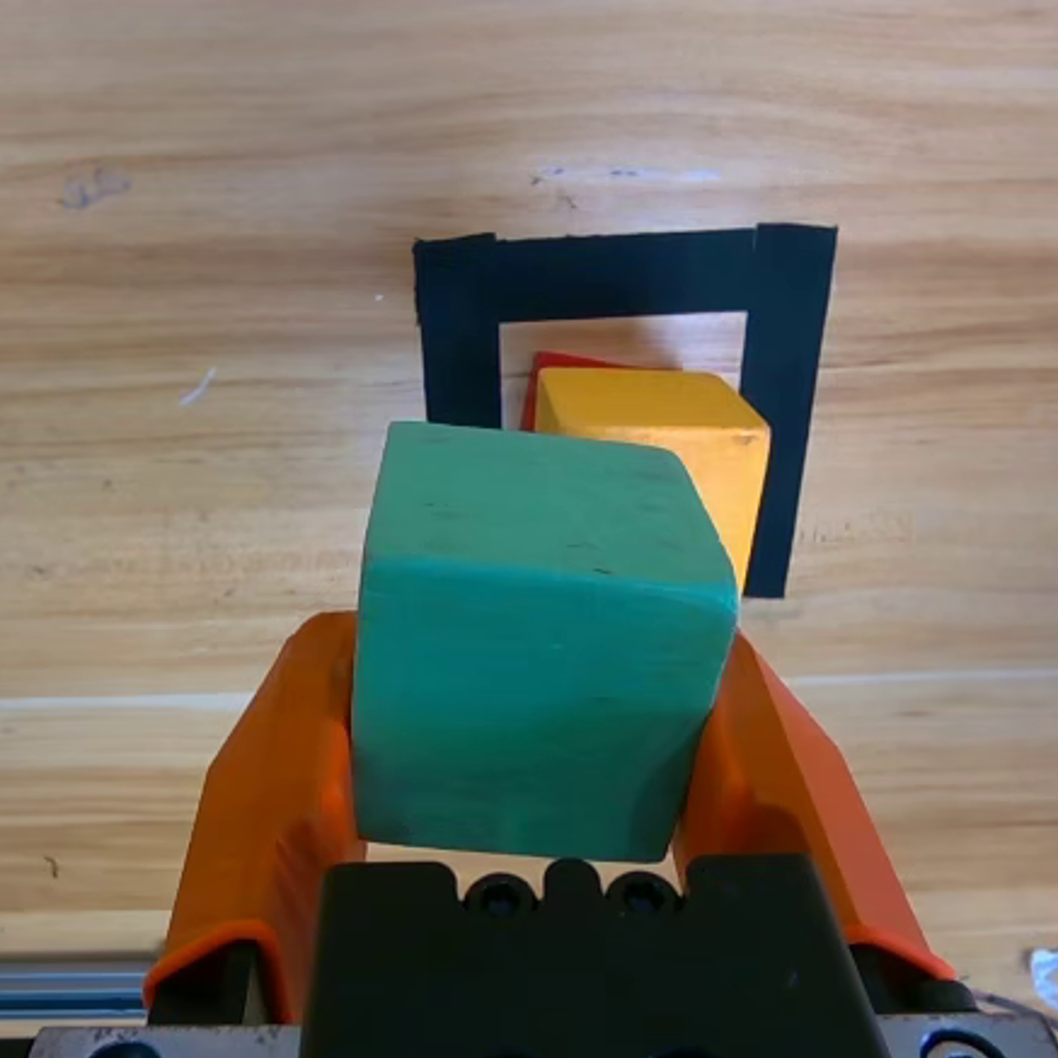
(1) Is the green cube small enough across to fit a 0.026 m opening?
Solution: No.
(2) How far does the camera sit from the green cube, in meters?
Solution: 0.107
